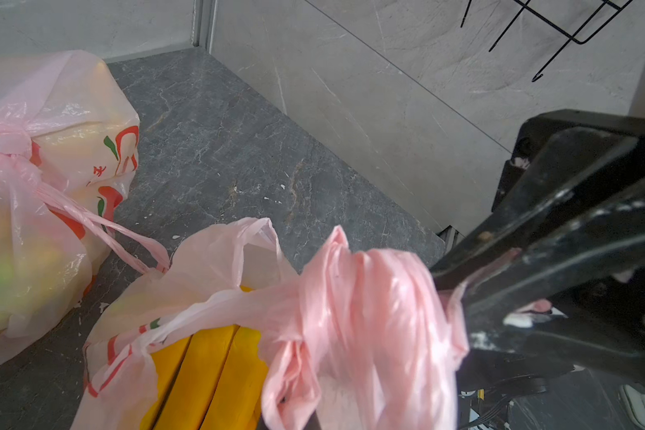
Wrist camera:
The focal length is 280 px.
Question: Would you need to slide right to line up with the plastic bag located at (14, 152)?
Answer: nope

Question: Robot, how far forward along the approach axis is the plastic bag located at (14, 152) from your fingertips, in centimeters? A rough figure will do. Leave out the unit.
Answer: 15

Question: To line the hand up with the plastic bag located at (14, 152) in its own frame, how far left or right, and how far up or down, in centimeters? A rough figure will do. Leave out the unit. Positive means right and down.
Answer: [-20, -5]

